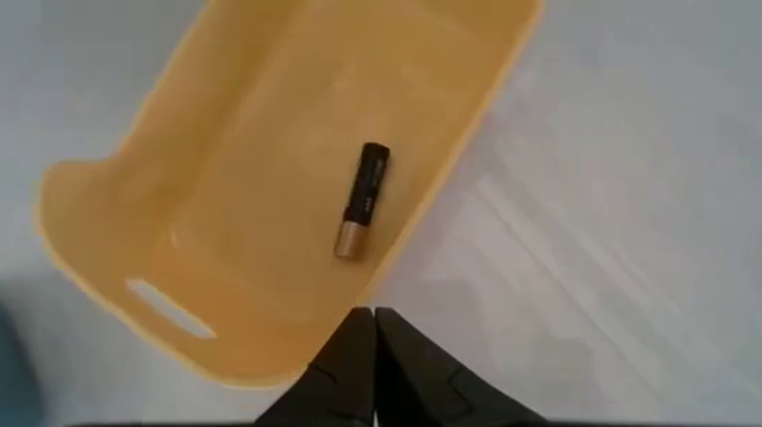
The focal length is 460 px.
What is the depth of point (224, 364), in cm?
15.3
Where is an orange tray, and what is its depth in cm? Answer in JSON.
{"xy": [190, 224], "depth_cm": 18.7}
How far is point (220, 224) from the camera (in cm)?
18.5
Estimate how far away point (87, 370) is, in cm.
19.5
